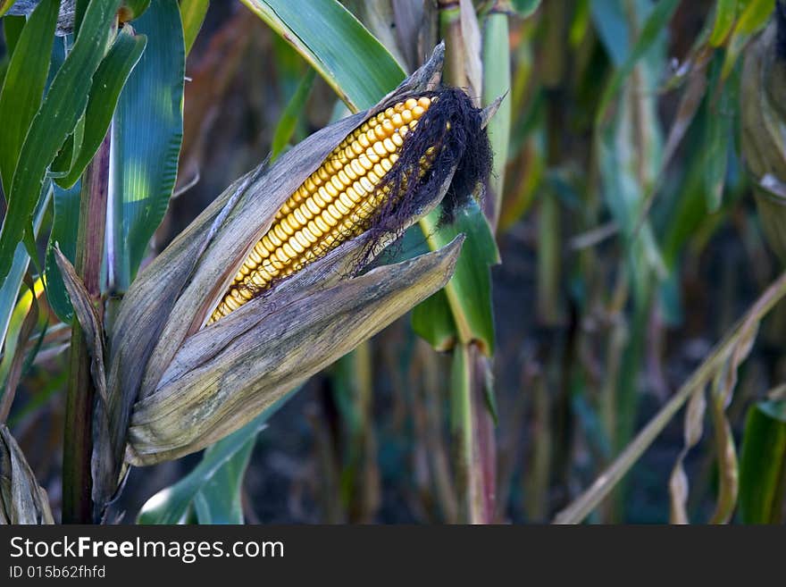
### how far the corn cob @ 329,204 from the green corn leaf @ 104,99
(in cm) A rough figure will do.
12 cm

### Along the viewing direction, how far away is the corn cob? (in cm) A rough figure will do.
63 cm

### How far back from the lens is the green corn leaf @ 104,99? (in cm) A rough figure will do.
65 cm

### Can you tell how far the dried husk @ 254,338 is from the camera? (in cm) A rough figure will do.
65 cm

